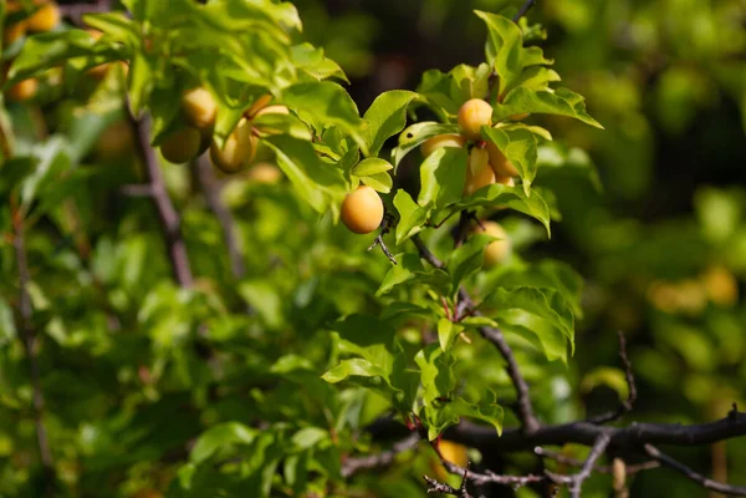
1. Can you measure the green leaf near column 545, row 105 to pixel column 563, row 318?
5.0 in
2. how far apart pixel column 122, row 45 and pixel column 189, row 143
2.7 in
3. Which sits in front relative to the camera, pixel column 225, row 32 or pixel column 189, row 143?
pixel column 225, row 32
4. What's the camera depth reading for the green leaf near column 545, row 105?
28.2 in
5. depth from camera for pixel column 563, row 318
29.8 in
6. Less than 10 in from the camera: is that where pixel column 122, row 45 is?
no
